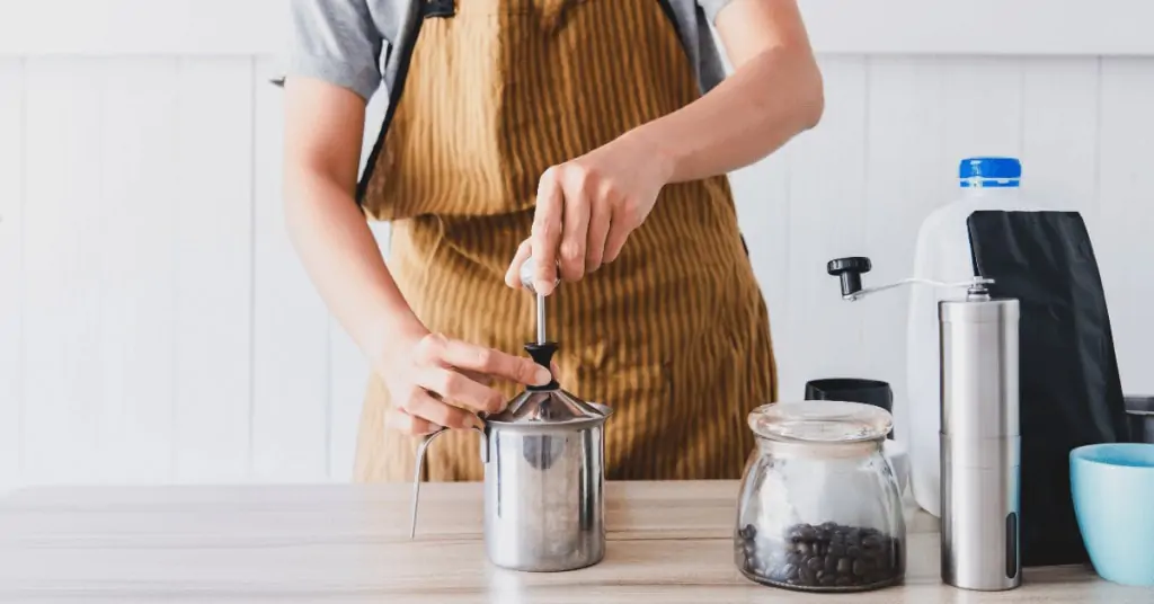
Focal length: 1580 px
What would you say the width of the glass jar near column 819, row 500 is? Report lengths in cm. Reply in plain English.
Measured across, the glass jar near column 819, row 500 comes to 9.9 centimetres.
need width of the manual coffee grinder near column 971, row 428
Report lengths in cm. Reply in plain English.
The width across the manual coffee grinder near column 971, row 428 works out to 4.7 centimetres.
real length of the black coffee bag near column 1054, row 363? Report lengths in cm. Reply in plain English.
In real life, the black coffee bag near column 1054, row 363 is about 22.4 centimetres long.
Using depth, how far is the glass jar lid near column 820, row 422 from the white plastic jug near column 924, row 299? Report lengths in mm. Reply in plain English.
The distance of the glass jar lid near column 820, row 422 from the white plastic jug near column 924, row 299 is about 194 millimetres.
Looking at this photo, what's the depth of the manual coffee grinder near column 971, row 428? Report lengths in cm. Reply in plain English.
From the lens, the manual coffee grinder near column 971, row 428 is about 95.2 centimetres away.
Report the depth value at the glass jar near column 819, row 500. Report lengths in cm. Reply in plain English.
The range from the camera to the glass jar near column 819, row 500 is 97.1 centimetres.
